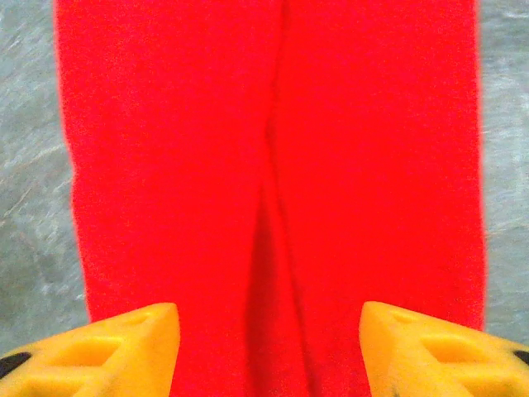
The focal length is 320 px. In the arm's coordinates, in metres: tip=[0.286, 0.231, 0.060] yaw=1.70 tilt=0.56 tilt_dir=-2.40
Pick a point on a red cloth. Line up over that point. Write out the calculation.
Red cloth: at (276, 153)
Going straight down, the gripper lands at: (301, 282)
Offset right in the picture ≈ -0.010 m
Offset up in the picture ≈ 0.053 m
Picture right, in the arm's axes = (cos(yaw), sin(yaw)) = (cos(1.70), sin(1.70)) = (-0.129, 0.992)
Picture up, in the arm's axes = (-sin(yaw), cos(yaw)) = (-0.992, -0.129)
Move = offset right · picture right + offset up · picture up = -0.010 · (-0.129, 0.992) + 0.053 · (-0.992, -0.129) = (-0.051, -0.017) m
Target = tip + move = (0.286, 0.231) + (-0.051, -0.017) = (0.235, 0.214) m
Distance to move = √((-0.051)² + (-0.017)²) = 0.054 m
Lined up to begin with (within 0.02 m)? 0.054 ≥ 0.02, so no
